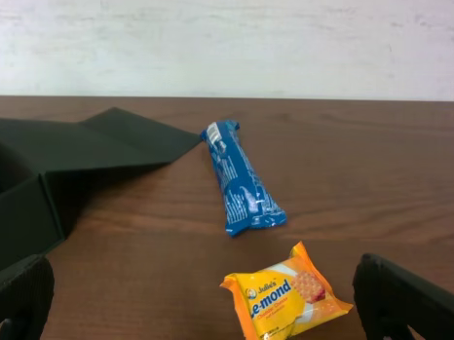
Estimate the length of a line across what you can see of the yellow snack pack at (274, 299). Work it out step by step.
Real span ≈ 7.4 cm
Edge pixels: (238, 316), (323, 277)
Span in the image = sqrt((323 - 238)^2 + (316 - 277)^2) = 94 px
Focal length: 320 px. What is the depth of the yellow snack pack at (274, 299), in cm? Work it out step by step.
Depth = focal length * real span / span in the image = 320 * 7.4 / 94 = 25.2 cm
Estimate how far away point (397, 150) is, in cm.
43.9
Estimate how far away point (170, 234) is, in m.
0.313
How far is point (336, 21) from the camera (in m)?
0.526
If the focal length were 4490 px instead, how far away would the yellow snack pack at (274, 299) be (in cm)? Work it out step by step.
Depth = focal length * real span / span in the image = 4490 * 7.4 / 94 = 353.5 cm
